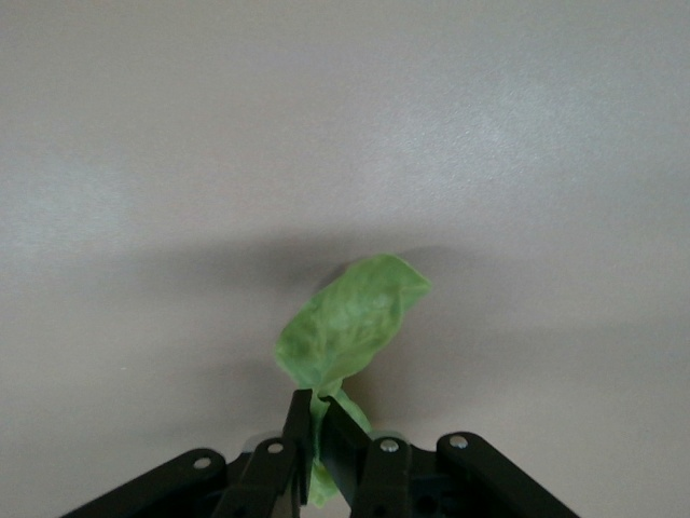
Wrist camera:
> Check whether the distance from the camera to the leaf at <352, 317> exceeds 10 centimeters.
yes
> Could you estimate how far the spot at <16, 154> is from the camera?
23.1 centimeters
> What's the z-distance of the spot at <232, 457> from the camera?
24.5 centimeters
> Pick the farther one: the spot at <602, 99> or the spot at <263, 387>.
the spot at <263, 387>
> I want the depth gap: how far behind the spot at <318, 356> is the spot at <243, 424>?
8.2 centimeters
> Compute the depth of the spot at <42, 447> in camera coordinates.
25.7 centimeters
> How far do you reckon the leaf at <352, 317> is from the spot at <42, 447>?
23.2 centimeters
